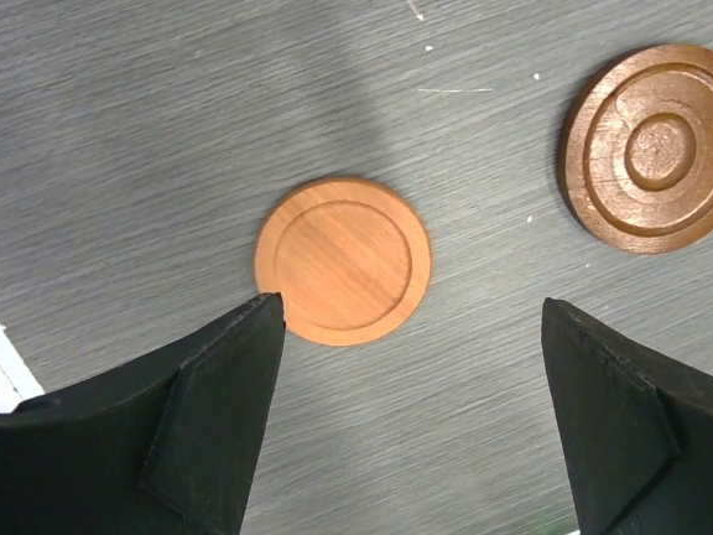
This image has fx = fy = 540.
- Is the fingertip distance to the ringed coaster at (657,150) shorter than 10 cm?
Options: Yes | No
- No
